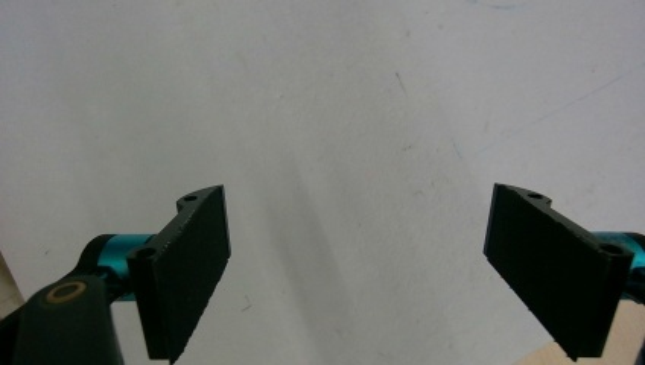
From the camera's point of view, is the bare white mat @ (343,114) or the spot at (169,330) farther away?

the bare white mat @ (343,114)

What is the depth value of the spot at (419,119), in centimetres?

20.0 cm

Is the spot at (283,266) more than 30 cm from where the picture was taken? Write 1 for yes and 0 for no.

0

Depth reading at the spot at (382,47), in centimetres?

20.1 cm

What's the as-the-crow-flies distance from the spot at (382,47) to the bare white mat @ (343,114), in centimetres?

4.9 cm

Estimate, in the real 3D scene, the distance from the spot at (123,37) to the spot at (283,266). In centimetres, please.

15.8 cm

